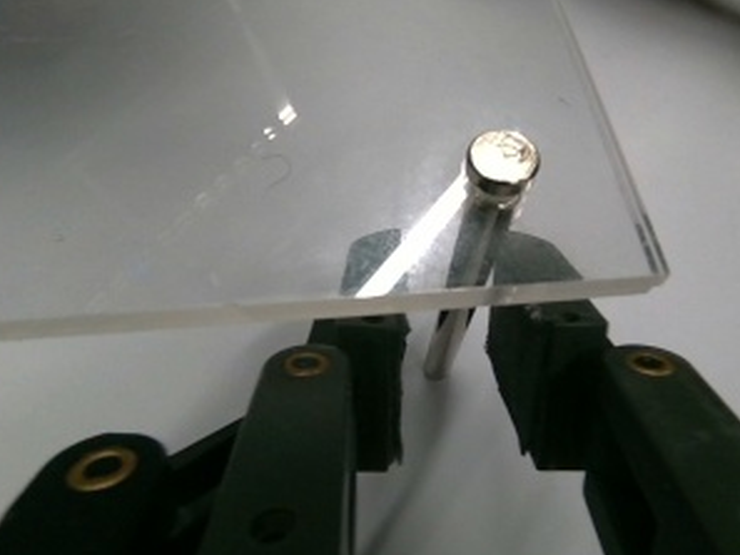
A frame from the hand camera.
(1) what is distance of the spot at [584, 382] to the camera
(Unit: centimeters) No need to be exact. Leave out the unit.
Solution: 8
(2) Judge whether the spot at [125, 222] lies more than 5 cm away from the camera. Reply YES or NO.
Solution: YES
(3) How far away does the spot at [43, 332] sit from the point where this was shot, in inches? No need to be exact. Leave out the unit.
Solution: 4
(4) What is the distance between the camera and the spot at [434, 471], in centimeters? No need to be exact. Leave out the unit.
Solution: 11
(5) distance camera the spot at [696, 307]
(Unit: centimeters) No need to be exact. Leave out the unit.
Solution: 14
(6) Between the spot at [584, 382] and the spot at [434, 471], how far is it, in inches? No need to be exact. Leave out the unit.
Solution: 2
